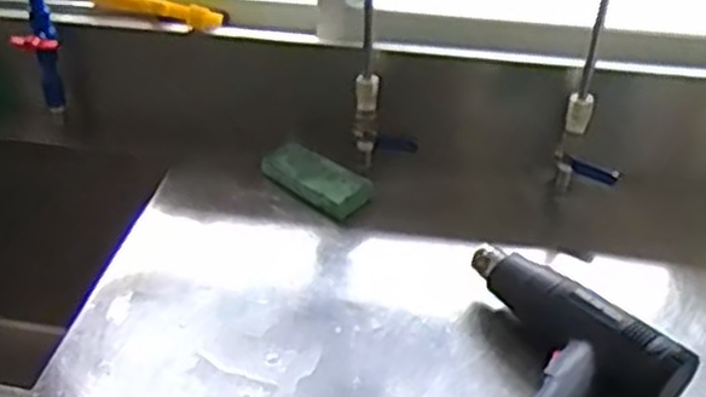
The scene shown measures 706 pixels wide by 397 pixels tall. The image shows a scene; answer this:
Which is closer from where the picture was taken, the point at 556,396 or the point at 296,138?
the point at 556,396

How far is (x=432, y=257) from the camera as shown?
102.6 cm

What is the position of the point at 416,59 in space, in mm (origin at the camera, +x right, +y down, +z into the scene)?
(81, -178, 1148)

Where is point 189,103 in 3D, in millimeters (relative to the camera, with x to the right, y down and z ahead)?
(-227, -130, 1185)

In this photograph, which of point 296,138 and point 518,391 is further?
point 296,138

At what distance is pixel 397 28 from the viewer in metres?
1.128

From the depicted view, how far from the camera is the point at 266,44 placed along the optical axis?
1.164 m

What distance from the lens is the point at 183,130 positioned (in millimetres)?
1192

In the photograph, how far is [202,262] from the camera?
1544 millimetres

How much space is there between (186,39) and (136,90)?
0.324 feet

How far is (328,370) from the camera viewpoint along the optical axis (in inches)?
34.04

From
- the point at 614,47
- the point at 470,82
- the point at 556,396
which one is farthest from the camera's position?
the point at 470,82

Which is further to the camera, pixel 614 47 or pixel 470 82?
pixel 470 82

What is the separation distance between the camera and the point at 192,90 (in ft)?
3.879

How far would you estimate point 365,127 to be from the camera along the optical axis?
3.666 ft

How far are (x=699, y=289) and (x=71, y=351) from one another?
0.694 m

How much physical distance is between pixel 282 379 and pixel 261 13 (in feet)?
1.983

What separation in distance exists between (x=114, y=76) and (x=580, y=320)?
27.52 inches

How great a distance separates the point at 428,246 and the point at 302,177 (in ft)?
0.634

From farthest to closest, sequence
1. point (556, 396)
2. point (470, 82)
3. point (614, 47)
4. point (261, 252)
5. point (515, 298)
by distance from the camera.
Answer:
point (261, 252), point (470, 82), point (614, 47), point (515, 298), point (556, 396)

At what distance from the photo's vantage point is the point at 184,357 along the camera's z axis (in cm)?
86.8

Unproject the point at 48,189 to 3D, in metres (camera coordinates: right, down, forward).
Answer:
(-0.448, -0.014, 1.240)

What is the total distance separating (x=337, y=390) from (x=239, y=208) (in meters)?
0.355
